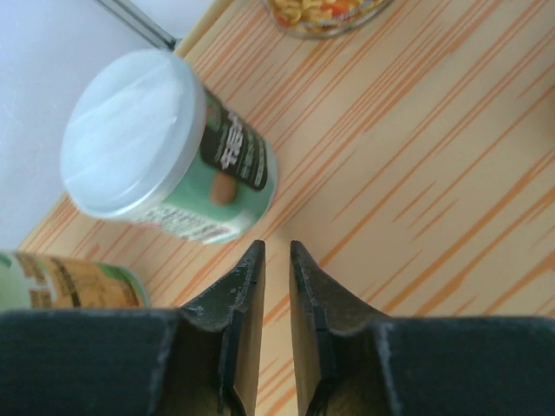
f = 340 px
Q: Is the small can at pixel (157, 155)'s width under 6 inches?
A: Yes
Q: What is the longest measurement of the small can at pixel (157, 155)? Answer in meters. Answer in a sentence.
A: Judging from the image, the small can at pixel (157, 155) is about 0.091 meters long.
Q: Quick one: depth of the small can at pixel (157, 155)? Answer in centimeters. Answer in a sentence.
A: Measured from the camera, the small can at pixel (157, 155) is 11.3 centimeters away.
